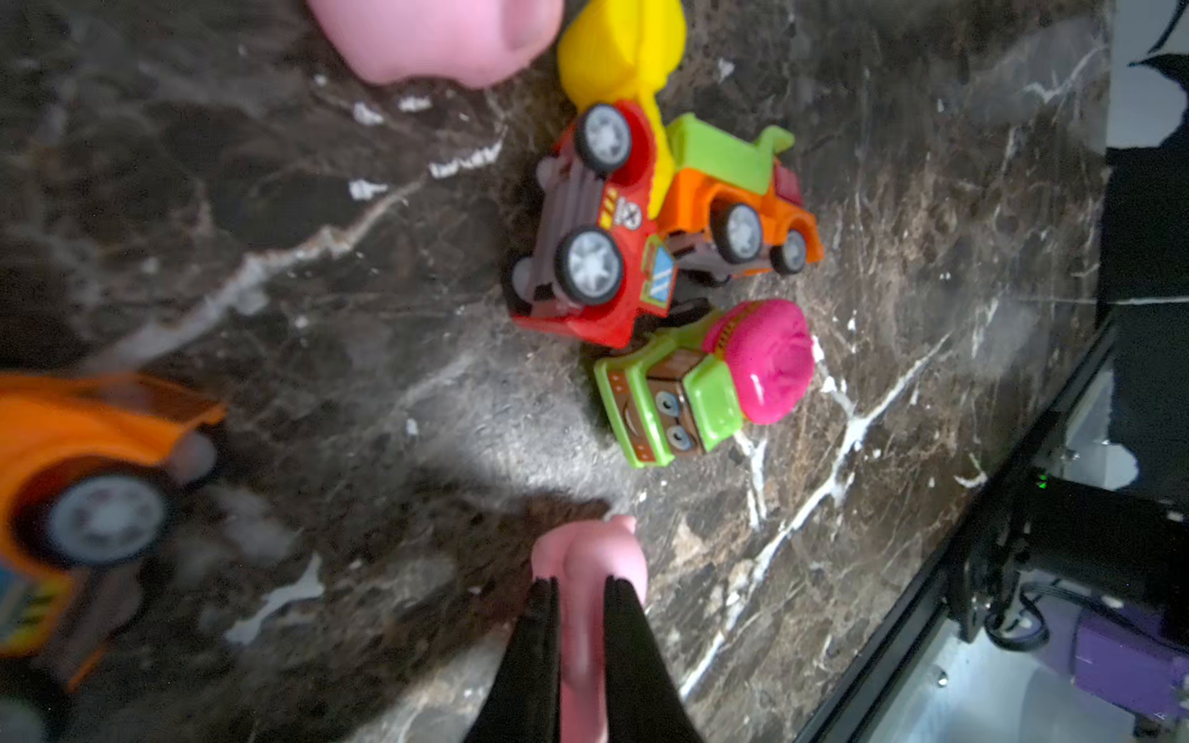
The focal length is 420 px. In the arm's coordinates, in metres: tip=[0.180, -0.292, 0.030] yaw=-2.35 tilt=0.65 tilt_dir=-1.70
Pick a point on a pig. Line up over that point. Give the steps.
Pig: at (588, 545)
Spot straight below the gripper: (584, 596)
Error right in the picture: about 0.001 m
Error up in the picture: about 0.012 m
Picture right, in the arm's axes = (cos(yaw), sin(yaw)) = (cos(-2.35), sin(-2.35)) = (-0.703, -0.711)
Picture up, in the arm's axes = (-sin(yaw), cos(yaw)) = (0.711, -0.703)
Move = error right * picture right + error up * picture up = 0.001 * (-0.703, -0.711) + 0.012 * (0.711, -0.703) = (0.008, -0.009) m
Goal = tip + move = (0.180, -0.292) + (0.008, -0.009) = (0.188, -0.301) m
Length of the move = sqrt(0.008^2 + (-0.009)^2) = 0.012 m
Lined up already (within 0.02 m)? 0.012 < 0.02, so yes
